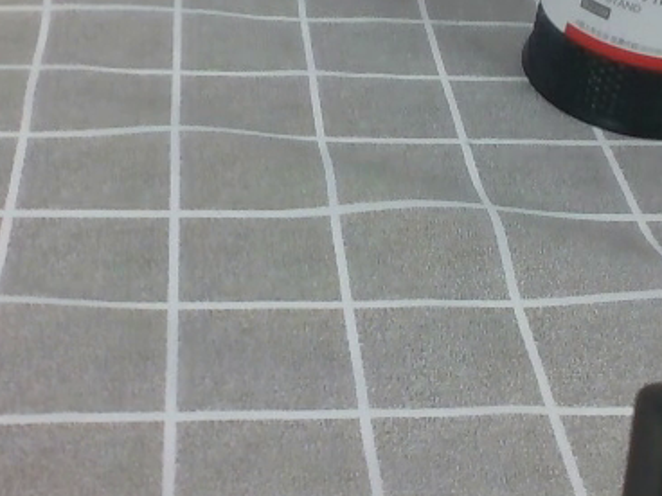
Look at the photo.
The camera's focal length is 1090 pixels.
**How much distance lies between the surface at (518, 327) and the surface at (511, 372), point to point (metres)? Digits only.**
0.017

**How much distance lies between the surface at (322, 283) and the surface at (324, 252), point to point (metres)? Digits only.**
0.013

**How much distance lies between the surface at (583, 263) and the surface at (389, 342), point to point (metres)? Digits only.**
0.065

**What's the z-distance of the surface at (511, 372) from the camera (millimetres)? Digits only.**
280

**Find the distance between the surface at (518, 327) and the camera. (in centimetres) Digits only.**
29.2

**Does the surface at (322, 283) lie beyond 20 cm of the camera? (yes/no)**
yes

